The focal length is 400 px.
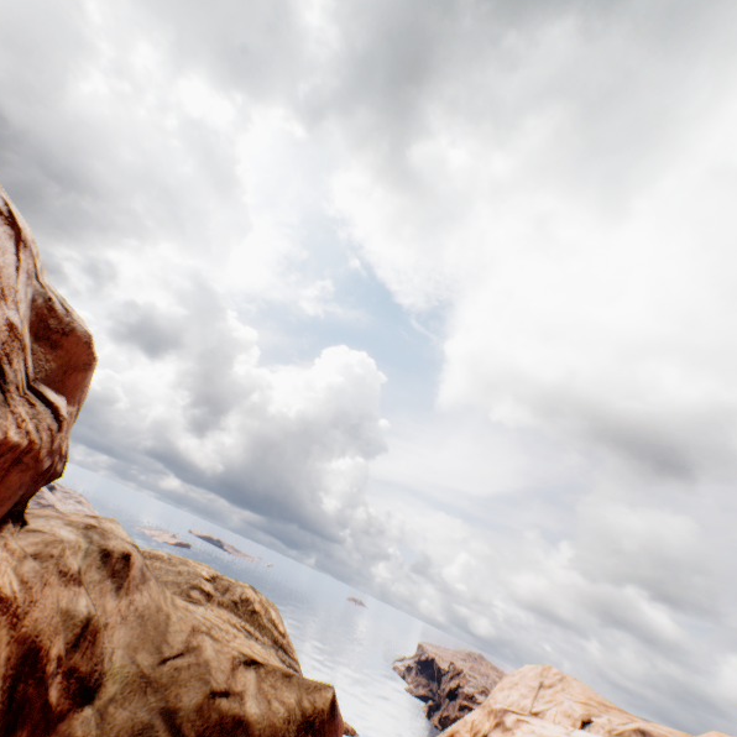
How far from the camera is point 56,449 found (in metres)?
5.91

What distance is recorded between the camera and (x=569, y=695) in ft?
156

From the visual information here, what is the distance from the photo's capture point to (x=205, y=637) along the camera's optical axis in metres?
7.62

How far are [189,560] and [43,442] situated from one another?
870cm

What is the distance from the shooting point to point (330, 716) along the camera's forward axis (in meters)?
7.27

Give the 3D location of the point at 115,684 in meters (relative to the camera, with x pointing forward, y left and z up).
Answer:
(5.88, 3.81, -4.74)

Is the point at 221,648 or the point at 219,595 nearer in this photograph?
the point at 221,648

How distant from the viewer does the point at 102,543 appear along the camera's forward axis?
311 inches

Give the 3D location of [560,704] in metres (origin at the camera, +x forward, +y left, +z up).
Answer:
(46.88, -22.16, -38.91)

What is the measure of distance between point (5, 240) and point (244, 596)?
10384 mm

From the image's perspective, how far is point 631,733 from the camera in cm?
3619

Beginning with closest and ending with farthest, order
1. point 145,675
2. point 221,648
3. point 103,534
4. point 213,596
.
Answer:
1. point 145,675
2. point 221,648
3. point 103,534
4. point 213,596

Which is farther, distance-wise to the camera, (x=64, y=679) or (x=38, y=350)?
(x=38, y=350)

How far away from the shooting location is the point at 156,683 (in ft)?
20.3

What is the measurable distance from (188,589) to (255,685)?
14.6ft

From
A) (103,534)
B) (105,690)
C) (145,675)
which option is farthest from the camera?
(103,534)

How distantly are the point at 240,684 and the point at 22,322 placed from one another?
6.83 metres

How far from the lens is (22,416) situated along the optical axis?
492 centimetres

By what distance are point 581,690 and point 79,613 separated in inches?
2506

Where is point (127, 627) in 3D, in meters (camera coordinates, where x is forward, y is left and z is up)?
(6.86, 4.23, -4.54)

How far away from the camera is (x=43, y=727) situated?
4601mm

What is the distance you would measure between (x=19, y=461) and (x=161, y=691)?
4.18 meters
